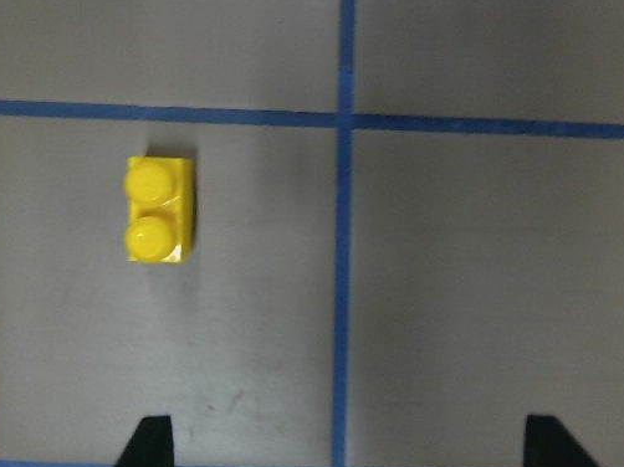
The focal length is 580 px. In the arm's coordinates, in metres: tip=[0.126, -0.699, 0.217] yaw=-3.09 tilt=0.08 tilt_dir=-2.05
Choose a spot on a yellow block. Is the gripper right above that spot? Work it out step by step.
Yellow block: at (159, 183)
Where the gripper would land: (315, 289)
Error right in the picture ≈ -0.089 m
Error up in the picture ≈ 0.072 m
Picture right, in the arm's axes = (cos(yaw), sin(yaw)) = (cos(-3.09), sin(-3.09)) = (-0.999, -0.052)
Picture up, in the arm's axes = (-sin(yaw), cos(yaw)) = (0.052, -0.999)
Move = error right × picture right + error up × picture up = -0.089 × (-0.999, -0.052) + 0.072 × (0.052, -0.999) = (0.093, -0.067) m
Goal = tip + move = (0.126, -0.699) + (0.093, -0.067) = (0.219, -0.766) m
Length of the move = √(0.093² + (-0.067)²) = 0.115 m
Lined up (within 0.02 m)? 0.115 ≥ 0.02, so no
